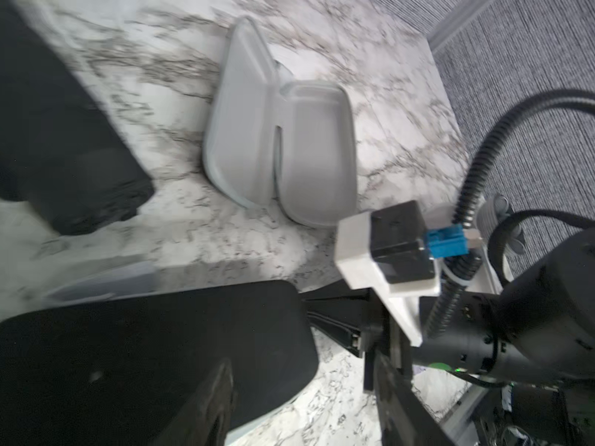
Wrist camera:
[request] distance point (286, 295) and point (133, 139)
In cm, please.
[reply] ~16.7 cm.
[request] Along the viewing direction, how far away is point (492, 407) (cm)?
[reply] ~35.2 cm.
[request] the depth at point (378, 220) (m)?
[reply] ~0.124 m.
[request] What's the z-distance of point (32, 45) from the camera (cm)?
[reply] ~15.6 cm.
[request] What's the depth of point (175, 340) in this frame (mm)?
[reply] ~140 mm.
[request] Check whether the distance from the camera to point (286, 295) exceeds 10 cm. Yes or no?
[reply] Yes.
